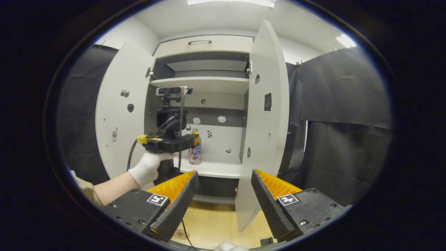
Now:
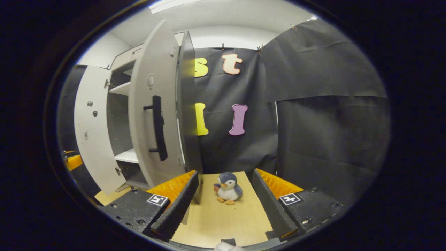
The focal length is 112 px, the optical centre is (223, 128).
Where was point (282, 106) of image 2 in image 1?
[315, 126]
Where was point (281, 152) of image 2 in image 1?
[307, 166]
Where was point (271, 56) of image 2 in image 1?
[311, 76]
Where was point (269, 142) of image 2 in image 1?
[296, 156]
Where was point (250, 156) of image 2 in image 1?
hidden
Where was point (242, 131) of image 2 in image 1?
hidden
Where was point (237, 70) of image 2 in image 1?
hidden
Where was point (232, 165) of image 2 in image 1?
hidden
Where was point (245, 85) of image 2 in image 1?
hidden
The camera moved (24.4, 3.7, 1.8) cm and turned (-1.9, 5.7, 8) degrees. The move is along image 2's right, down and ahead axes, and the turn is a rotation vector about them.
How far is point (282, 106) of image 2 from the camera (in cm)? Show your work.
Same point in image 1: (315, 126)
Lens distortion: too large to triangulate
Depth ≈ 77.6 cm
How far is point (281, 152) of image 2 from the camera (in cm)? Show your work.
Same point in image 1: (307, 166)
Lens distortion: too large to triangulate
Depth ≈ 85.5 cm
